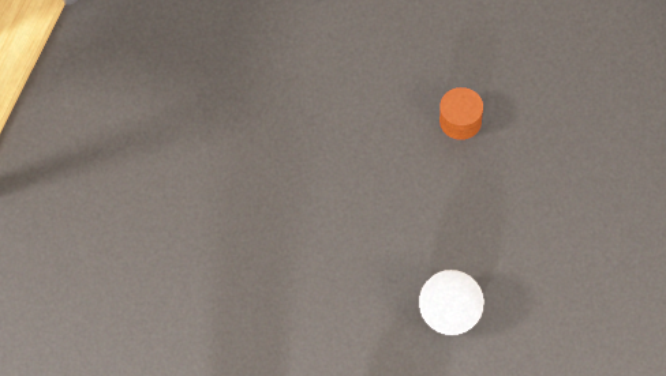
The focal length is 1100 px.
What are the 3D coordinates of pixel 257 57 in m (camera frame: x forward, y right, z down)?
(1.065, -0.074, -0.127)

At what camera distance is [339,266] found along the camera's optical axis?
97.2 centimetres

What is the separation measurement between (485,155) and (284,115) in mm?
193

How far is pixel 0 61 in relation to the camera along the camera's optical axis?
1073 mm

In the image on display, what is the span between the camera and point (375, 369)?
932mm

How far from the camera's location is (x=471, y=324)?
90.8 cm

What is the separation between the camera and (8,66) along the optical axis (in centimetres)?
107.0

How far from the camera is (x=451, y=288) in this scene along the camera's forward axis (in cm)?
90.0

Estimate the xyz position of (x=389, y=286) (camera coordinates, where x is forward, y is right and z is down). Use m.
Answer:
(0.961, 0.050, 0.087)

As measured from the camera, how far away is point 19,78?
1.064m

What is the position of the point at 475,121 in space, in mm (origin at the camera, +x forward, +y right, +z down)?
(988, 129, -60)

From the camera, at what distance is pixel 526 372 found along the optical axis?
921 millimetres

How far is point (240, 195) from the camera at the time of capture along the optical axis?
1.007 metres
